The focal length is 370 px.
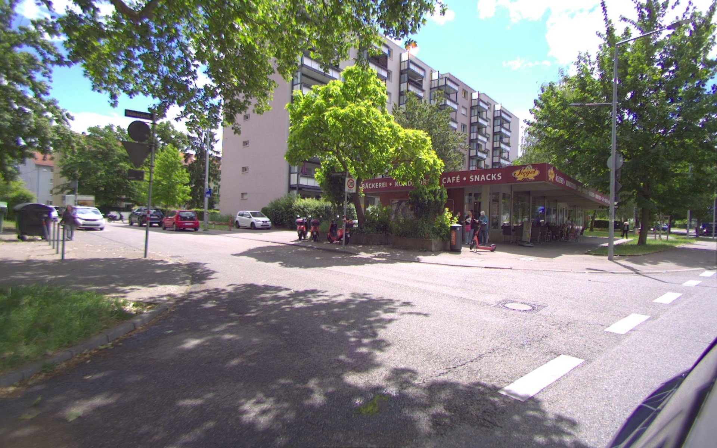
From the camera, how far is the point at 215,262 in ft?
36.0

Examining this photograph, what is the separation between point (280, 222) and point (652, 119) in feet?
83.1

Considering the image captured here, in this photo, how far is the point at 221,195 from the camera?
4320cm

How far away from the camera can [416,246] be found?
50.3ft

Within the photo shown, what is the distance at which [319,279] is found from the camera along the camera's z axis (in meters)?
8.68

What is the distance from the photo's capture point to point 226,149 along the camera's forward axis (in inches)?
1676

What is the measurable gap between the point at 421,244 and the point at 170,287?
33.2 feet

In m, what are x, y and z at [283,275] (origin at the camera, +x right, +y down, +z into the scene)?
(-1.73, 1.32, 9.17)

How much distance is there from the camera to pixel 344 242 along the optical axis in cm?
1721

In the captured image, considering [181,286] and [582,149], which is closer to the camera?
[181,286]

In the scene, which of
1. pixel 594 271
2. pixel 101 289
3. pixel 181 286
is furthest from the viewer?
pixel 594 271

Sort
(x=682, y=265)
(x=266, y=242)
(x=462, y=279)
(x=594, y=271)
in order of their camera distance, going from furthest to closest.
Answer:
(x=266, y=242) > (x=682, y=265) > (x=594, y=271) > (x=462, y=279)

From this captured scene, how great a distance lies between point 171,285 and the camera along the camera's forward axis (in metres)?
7.64

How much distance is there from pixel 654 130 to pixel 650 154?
6.31ft

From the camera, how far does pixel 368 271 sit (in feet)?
32.4

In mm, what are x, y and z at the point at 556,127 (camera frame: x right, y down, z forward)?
(11551, -5037, 21112)

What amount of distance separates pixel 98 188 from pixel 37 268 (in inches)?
2527

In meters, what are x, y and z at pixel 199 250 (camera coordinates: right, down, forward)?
(-5.81, 1.10, 13.95)

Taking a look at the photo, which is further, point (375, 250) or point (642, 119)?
point (642, 119)

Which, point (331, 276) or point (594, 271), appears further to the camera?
point (594, 271)

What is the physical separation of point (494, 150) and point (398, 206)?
169 feet

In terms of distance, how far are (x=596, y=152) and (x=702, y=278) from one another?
11614 millimetres

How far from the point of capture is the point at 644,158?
1818 centimetres
